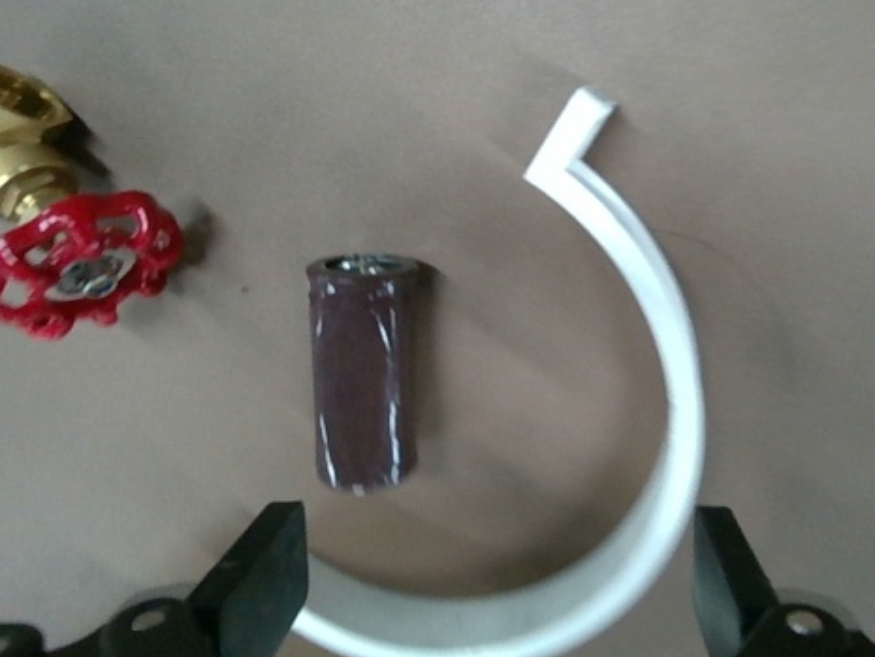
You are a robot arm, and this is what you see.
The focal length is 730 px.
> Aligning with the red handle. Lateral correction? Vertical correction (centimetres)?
Left 11.2 cm; up 7.4 cm.
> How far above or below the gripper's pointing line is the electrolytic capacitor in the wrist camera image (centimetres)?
Up 3.3 cm.
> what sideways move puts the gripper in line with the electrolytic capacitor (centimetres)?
Left 3.8 cm.
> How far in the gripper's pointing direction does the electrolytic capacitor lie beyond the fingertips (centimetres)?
3.5 cm.
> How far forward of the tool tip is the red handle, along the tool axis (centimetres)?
2.1 cm.
